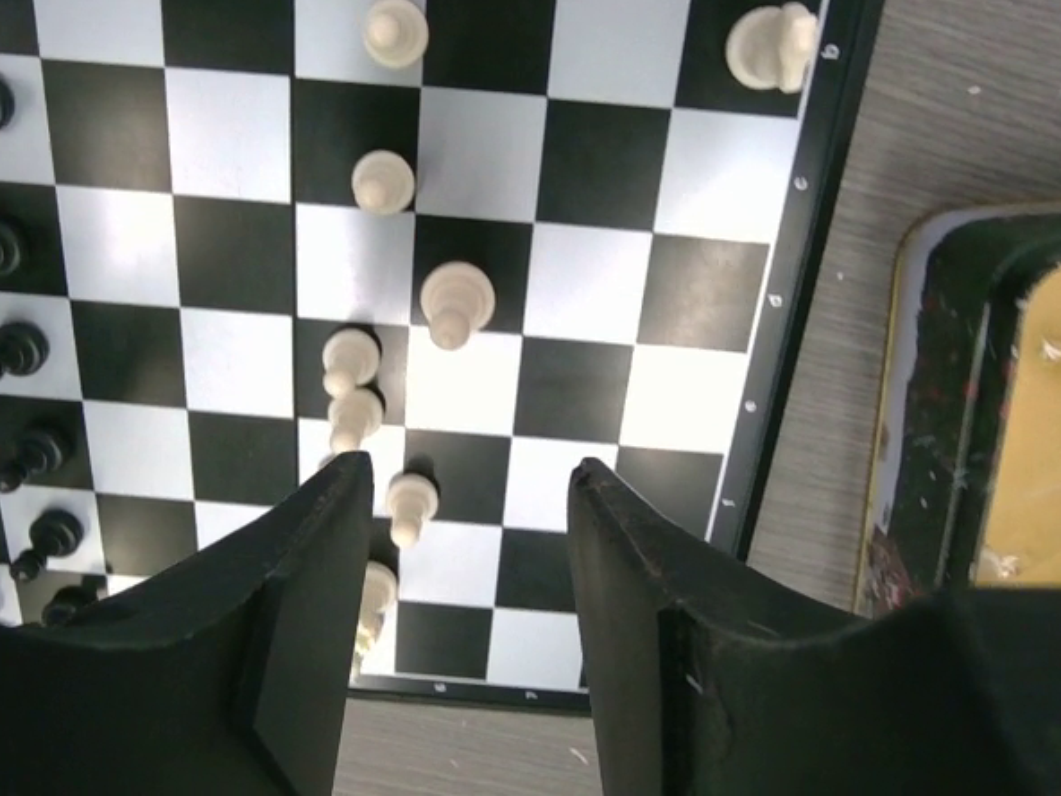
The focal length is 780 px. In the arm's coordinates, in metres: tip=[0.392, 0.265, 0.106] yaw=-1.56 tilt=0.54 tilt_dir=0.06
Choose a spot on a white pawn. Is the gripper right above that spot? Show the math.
White pawn: pixel (454, 289)
Going straight down, the gripper lands at: (476, 352)
Gap right in the picture ≈ -0.006 m
Gap up in the picture ≈ 0.020 m
Picture right, in the arm's axes = (cos(yaw), sin(yaw)) = (cos(-1.56), sin(-1.56)) = (0.011, -1.000)
Picture up, in the arm's axes = (-sin(yaw), cos(yaw)) = (1.000, 0.011)
Move = gap right · picture right + gap up · picture up = -0.006 · (0.011, -1.000) + 0.020 · (1.000, 0.011) = (0.020, 0.006) m
New position = tip + move = (0.392, 0.265) + (0.020, 0.006) = (0.412, 0.271) m
Length of the move = √(0.020² + 0.006²) = 0.021 m
Lined up (within 0.02 m)? 0.021 ≥ 0.02, so no
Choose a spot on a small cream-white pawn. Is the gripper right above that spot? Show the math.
Small cream-white pawn: pixel (771, 42)
Going straight down, the gripper lands at: (476, 352)
Gap right in the picture ≈ 0.067 m
Gap up in the picture ≈ 0.080 m
Picture right, in the arm's axes = (cos(yaw), sin(yaw)) = (cos(-1.56), sin(-1.56)) = (0.011, -1.000)
Picture up, in the arm's axes = (-sin(yaw), cos(yaw)) = (1.000, 0.011)
Move = gap right · picture right + gap up · picture up = 0.067 · (0.011, -1.000) + 0.080 · (1.000, 0.011) = (0.081, -0.066) m
New position = tip + move = (0.392, 0.265) + (0.081, -0.066) = (0.473, 0.199) m
Length of the move = √(0.081² + (-0.066)²) = 0.104 m
Lined up (within 0.02 m)? 0.104 ≥ 0.02, so no
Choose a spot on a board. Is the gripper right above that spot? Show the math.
Board: pixel (629, 181)
Going straight down, the gripper lands at: (476, 352)
Gap right in the picture ≈ 0.041 m
Gap up in the picture ≈ 0.048 m
Picture right, in the arm's axes = (cos(yaw), sin(yaw)) = (cos(-1.56), sin(-1.56)) = (0.011, -1.000)
Picture up, in the arm's axes = (-sin(yaw), cos(yaw)) = (1.000, 0.011)
Move = gap right · picture right + gap up · picture up = 0.041 · (0.011, -1.000) + 0.048 · (1.000, 0.011) = (0.048, -0.040) m
New position = tip + move = (0.392, 0.265) + (0.048, -0.040) = (0.440, 0.225) m
Length of the move = √(0.048² + (-0.040)²) = 0.062 m
Lined up (within 0.02 m)? 0.062 ≥ 0.02, so no
